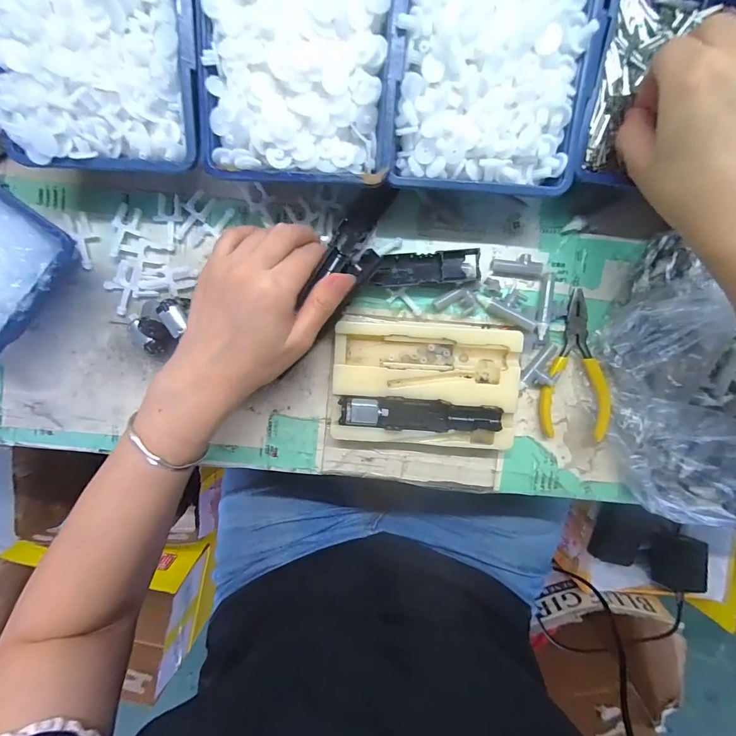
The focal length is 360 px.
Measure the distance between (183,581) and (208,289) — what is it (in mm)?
607

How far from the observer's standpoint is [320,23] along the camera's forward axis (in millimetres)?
207

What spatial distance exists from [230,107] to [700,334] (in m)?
0.332

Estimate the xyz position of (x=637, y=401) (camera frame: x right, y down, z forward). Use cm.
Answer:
(19.9, 2.5, 26.8)

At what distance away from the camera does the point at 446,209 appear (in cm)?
27.3

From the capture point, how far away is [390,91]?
0.217 meters

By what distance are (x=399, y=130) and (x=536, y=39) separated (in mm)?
89

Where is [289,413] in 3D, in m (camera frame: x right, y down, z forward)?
(-0.063, 0.036, 0.293)

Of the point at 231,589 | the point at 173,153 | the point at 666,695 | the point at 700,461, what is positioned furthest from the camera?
the point at 666,695

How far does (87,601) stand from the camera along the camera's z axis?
23.0 cm

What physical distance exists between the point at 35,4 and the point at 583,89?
320mm

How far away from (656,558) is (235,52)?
33.19 inches

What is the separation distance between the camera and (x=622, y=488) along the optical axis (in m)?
0.294

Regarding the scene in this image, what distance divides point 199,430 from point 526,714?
24.5 cm

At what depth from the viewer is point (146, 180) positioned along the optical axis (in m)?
0.274

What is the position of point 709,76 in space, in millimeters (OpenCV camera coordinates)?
(161, -138, 172)

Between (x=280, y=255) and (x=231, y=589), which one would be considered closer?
(x=280, y=255)

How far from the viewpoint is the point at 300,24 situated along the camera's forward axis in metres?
0.206

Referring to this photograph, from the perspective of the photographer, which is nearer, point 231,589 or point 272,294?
point 272,294

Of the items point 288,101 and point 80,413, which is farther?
point 80,413

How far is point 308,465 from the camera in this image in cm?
29.5

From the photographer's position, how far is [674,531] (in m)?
0.598

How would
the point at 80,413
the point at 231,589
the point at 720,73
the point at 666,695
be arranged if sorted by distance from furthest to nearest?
the point at 666,695 > the point at 231,589 > the point at 80,413 > the point at 720,73
